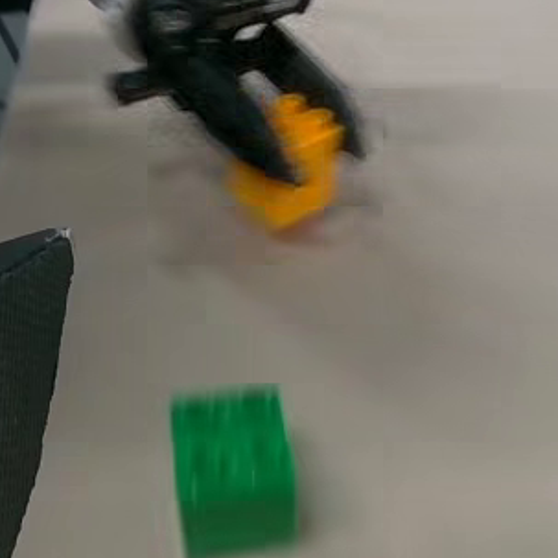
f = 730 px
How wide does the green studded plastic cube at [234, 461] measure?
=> Maybe 0.030m.
